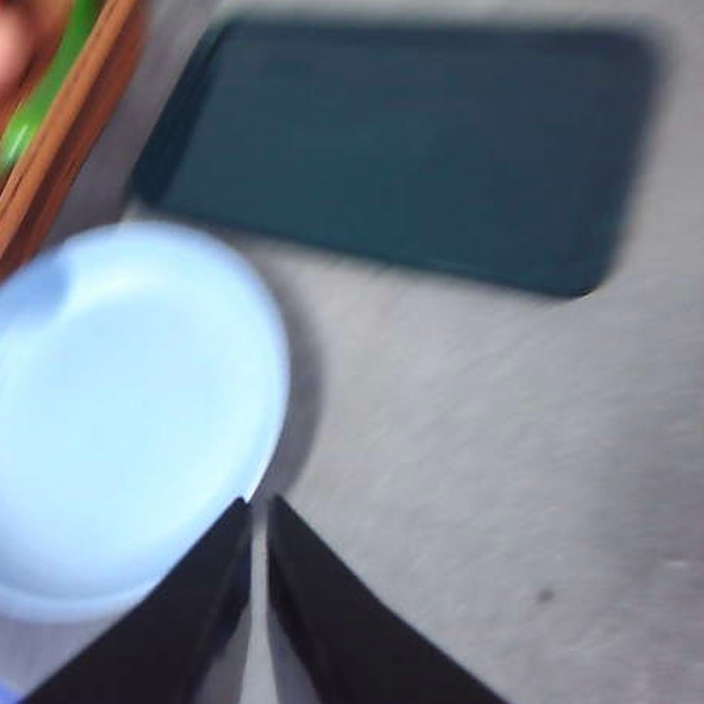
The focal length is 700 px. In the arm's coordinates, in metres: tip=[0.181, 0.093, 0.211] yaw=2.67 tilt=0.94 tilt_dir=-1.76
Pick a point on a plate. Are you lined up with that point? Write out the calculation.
Plate: pixel (102, 413)
Where the gripper would land if lowered straight down: (423, 648)
Offset right in the image: about -0.152 m
Offset up in the image: about 0.116 m
Image right, in the arm's axes = (cos(yaw), sin(yaw)) = (cos(2.67), sin(2.67)) = (-0.891, 0.454)
Image up, in the arm's axes = (-sin(yaw), cos(yaw)) = (-0.454, -0.891)
Move = offset right * image right + offset up * image up = -0.152 * (-0.891, 0.454) + 0.116 * (-0.454, -0.891) = (0.083, -0.172) m
Goal = tip + move = (0.181, 0.093) + (0.083, -0.172) = (0.264, -0.079) m
Length of the move = sqrt(0.083^2 + (-0.172)^2) = 0.191 m
Lined up (within 0.02 m)? 0.191 >= 0.02, so no
